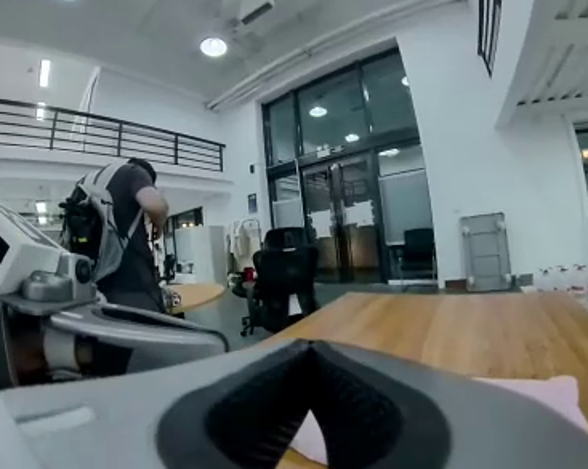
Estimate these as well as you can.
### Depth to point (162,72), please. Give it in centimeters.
approximately 461.9 centimeters

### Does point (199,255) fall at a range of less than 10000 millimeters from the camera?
yes

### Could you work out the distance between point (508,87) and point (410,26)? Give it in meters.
approximately 2.652 meters

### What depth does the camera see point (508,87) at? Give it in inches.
approximately 66.0 inches

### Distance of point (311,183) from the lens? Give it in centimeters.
approximately 502.8 centimeters

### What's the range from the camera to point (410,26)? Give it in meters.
approximately 3.145 meters

